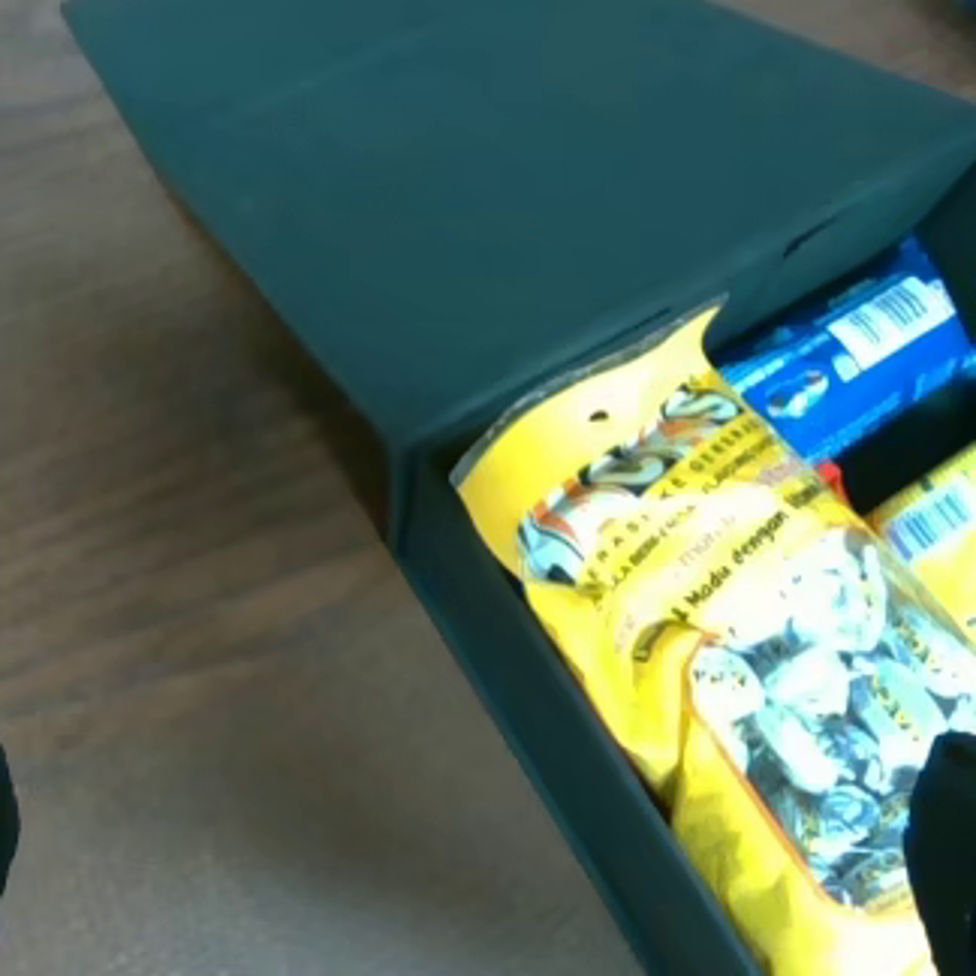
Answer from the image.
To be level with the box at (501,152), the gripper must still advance 23.5 cm.
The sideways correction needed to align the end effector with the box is 1.5 cm to the right.
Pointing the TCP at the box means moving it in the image up.
